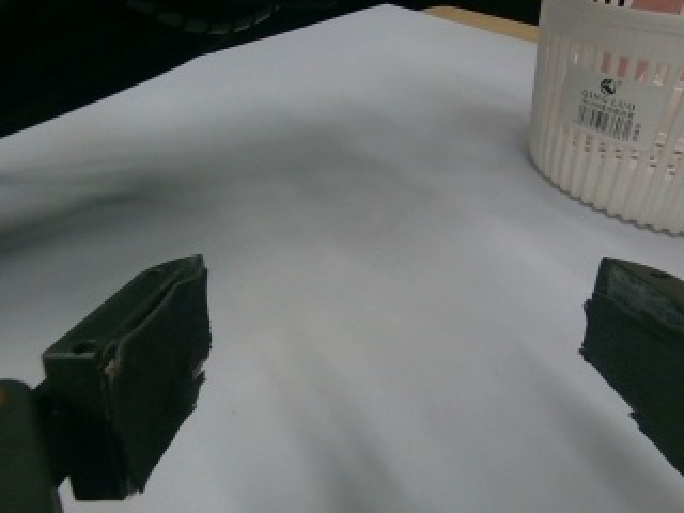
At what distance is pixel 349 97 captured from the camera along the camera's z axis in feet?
1.325

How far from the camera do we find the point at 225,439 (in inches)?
6.88

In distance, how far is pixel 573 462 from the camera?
15.2 centimetres

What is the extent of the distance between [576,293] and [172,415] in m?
0.186

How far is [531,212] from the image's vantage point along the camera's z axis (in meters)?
0.255

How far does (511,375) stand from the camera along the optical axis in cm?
18.0

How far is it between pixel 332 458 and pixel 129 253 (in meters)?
0.176

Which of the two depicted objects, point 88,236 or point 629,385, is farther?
point 88,236

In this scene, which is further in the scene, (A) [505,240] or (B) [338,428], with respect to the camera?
(A) [505,240]

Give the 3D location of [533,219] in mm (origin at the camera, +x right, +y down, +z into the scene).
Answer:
(104, -20, 250)

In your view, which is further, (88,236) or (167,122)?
(167,122)

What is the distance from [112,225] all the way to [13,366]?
0.347 ft

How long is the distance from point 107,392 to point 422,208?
8.92 inches

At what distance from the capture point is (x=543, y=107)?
0.837ft

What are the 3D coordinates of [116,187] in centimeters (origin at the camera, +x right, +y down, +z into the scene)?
(-16.0, -4.9, 33.1)

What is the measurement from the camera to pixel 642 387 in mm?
81

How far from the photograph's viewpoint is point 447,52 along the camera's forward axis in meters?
0.461
